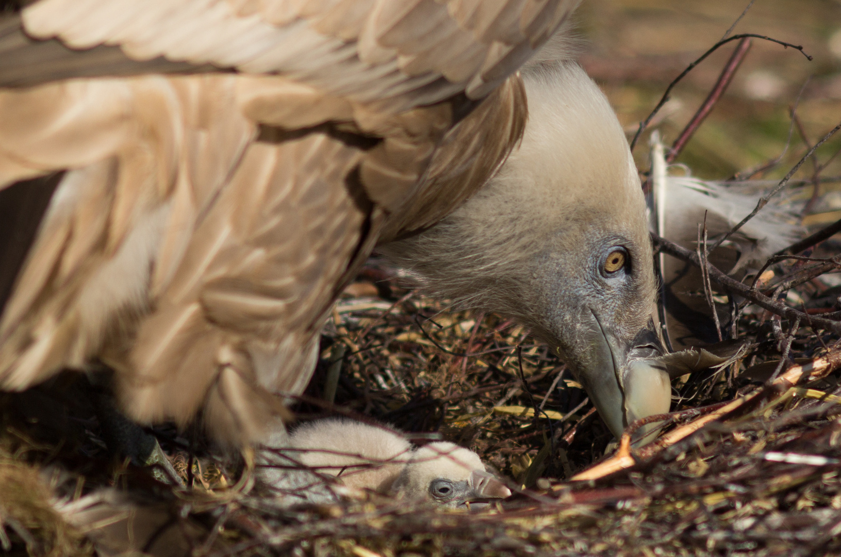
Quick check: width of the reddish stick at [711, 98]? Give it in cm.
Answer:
About 0.6 centimetres.
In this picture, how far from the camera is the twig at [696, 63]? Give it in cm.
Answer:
About 64.2 centimetres.
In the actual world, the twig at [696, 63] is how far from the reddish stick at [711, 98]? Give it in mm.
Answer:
About 79 millimetres.
